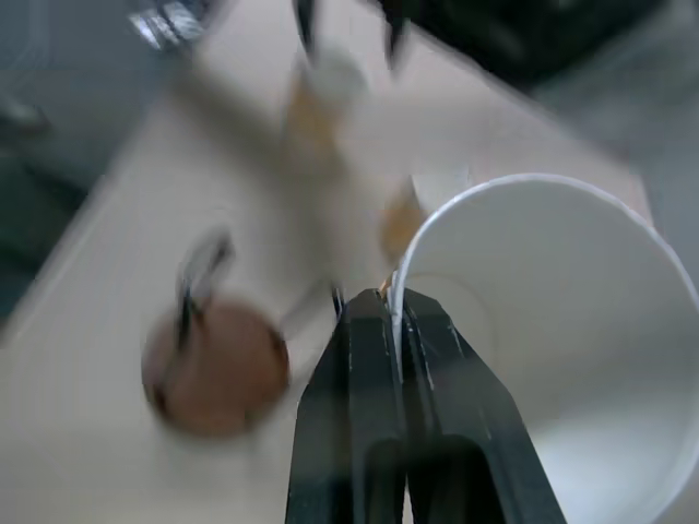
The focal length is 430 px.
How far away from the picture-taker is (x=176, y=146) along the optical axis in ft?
1.29

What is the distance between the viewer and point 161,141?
0.39 meters

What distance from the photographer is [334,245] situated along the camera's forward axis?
1.370 ft

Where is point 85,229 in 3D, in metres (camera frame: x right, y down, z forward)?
(-0.196, -0.025, 0.323)

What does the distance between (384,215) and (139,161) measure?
24.3 centimetres

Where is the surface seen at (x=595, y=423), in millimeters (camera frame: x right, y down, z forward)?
(62, 40, 107)

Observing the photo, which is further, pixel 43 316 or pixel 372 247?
pixel 372 247

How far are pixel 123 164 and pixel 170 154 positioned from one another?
0.04m

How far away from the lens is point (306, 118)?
41.0 cm

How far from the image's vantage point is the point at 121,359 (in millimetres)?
288

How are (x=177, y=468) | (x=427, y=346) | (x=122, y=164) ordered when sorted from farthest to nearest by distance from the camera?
(x=122, y=164), (x=177, y=468), (x=427, y=346)

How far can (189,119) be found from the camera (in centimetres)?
41.5

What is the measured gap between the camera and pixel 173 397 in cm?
28.1

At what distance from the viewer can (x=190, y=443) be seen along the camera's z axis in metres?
0.28

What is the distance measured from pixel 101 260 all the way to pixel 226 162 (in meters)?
0.15

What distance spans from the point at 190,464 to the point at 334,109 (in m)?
0.31

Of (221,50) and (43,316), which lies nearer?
(43,316)

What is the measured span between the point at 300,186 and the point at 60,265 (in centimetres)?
21.9

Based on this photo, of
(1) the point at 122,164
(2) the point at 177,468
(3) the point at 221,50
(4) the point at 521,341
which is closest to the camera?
(4) the point at 521,341

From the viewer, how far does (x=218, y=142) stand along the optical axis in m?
0.42

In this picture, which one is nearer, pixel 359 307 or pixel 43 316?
pixel 359 307

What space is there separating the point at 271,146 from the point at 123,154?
13.9 cm

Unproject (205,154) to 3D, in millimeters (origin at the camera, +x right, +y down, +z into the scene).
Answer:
(-130, -102, 403)
